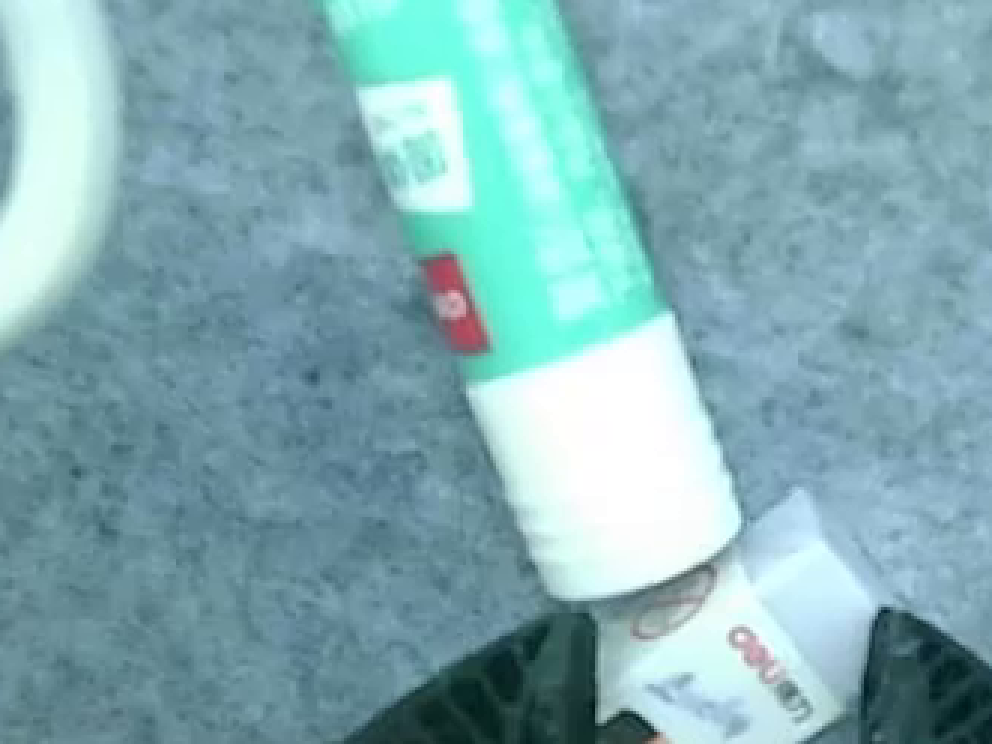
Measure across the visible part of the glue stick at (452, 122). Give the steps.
Actual size ≈ 1.9 cm
Edge pixels: (375, 152), (581, 72)
Size in pixels = √((581 − 375)² + (152 − 72)²) = 221 px
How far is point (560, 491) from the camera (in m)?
0.12
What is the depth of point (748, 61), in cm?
12.2
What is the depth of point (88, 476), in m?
0.14
